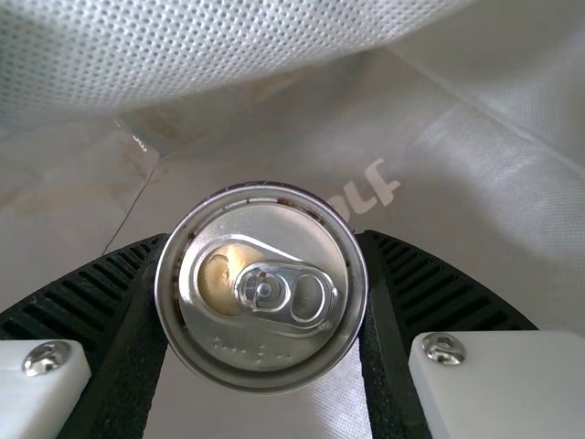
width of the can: 5.5 centimetres
